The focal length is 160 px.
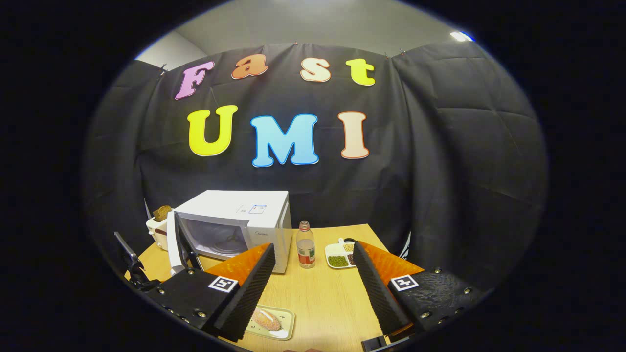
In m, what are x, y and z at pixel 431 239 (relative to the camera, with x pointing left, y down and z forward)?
(-0.573, 0.334, 0.545)

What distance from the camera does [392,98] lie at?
0.73 meters

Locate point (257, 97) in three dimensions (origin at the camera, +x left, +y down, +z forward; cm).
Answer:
(29.5, -49.2, 67.3)

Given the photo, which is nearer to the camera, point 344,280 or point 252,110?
point 344,280

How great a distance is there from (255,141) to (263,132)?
0.06 meters

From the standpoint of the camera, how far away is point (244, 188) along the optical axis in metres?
0.75

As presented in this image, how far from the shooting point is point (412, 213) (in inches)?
26.98

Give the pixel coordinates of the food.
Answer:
(266, 319)

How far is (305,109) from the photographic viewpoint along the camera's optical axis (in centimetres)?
71.4

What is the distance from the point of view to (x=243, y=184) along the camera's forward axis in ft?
2.44

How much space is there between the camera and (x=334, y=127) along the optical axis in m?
0.74

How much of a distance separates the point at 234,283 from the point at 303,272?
1.574ft

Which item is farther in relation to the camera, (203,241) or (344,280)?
(203,241)

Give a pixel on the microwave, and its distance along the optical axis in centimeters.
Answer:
(239, 212), 42.5 centimeters

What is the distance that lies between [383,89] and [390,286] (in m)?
1.02

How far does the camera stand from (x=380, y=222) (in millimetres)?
847

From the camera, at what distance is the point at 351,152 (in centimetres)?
77.0

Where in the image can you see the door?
(173, 244)

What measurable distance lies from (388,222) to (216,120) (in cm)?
121.2
